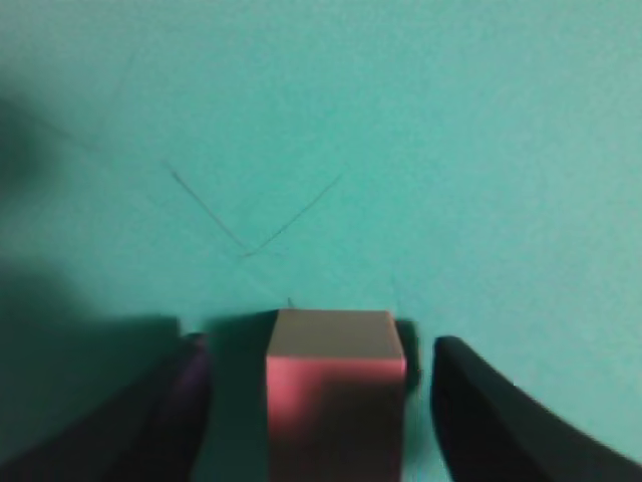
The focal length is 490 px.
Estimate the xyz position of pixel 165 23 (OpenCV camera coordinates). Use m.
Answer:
(-0.039, -0.050, 0.123)

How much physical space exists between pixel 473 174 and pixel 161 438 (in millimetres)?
95

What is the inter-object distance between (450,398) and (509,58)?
82 mm

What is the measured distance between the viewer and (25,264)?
0.13m

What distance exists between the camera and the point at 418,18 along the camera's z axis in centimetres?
12.1

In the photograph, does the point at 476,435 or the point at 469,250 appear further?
the point at 469,250

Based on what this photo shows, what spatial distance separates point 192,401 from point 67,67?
8.7cm

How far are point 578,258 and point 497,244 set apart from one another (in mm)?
22

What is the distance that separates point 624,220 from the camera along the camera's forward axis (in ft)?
0.43

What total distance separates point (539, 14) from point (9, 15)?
130 millimetres

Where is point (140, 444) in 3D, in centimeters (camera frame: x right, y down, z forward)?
(-2.8, 3.4, 7.7)

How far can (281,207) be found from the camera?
0.427ft

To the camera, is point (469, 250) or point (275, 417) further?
point (469, 250)

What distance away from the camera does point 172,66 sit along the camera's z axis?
0.12 m

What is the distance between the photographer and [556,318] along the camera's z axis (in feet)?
0.45

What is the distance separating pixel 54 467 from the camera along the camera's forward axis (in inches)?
2.59

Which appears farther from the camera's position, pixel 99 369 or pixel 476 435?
pixel 99 369

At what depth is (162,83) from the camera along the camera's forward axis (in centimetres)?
12.5

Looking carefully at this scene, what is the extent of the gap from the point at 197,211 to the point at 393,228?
5.3cm

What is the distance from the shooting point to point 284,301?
0.14 meters

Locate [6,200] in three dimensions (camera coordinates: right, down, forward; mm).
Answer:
(-83, -6, 130)
